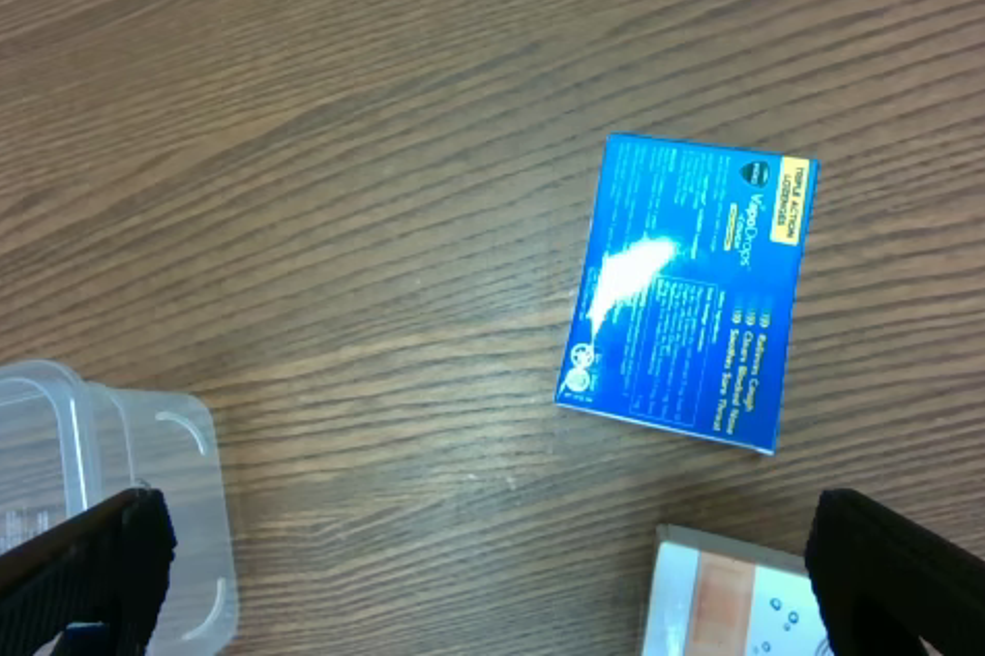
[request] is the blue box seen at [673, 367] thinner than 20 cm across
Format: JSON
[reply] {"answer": true}
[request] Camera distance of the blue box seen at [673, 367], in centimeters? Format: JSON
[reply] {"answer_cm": 25.7}
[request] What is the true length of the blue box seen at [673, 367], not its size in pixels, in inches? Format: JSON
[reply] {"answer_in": 4.4}
